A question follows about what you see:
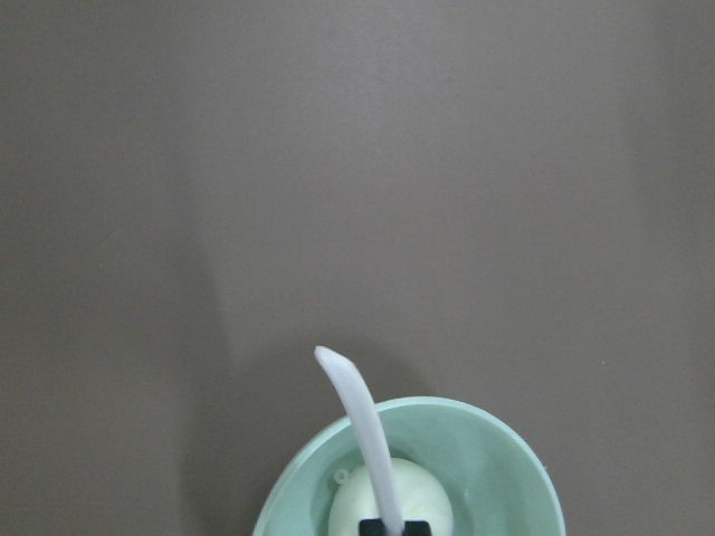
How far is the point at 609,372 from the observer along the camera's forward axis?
30.2 centimetres

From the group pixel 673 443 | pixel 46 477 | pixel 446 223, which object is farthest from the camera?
pixel 673 443

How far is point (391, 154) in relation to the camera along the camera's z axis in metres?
0.281

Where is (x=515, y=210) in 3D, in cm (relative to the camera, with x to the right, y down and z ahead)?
(9.0, -3.5, 29.7)

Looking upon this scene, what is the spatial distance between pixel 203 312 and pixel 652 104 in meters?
0.302

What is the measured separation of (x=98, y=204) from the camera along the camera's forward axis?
9.49 inches

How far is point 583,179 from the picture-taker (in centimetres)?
31.1

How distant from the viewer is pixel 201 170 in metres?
0.255

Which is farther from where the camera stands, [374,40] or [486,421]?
[374,40]

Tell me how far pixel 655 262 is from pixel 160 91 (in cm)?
29.8

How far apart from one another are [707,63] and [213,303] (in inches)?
13.95

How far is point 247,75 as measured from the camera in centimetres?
26.5

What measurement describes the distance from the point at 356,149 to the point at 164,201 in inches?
3.98

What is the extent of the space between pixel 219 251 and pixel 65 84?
105mm

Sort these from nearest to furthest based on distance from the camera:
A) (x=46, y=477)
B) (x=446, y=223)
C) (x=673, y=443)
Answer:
(x=46, y=477), (x=446, y=223), (x=673, y=443)

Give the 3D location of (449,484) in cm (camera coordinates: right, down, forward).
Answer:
(4.5, 10.5, 25.7)

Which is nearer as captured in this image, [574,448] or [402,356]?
[402,356]

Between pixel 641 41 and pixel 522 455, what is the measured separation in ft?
0.898

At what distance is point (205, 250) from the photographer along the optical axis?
25.1cm

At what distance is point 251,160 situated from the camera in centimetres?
26.2

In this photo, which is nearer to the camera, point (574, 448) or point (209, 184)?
point (209, 184)

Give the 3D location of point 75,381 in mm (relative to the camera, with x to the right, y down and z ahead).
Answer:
(-126, 49, 231)

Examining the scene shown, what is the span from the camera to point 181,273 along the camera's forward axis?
0.248 metres
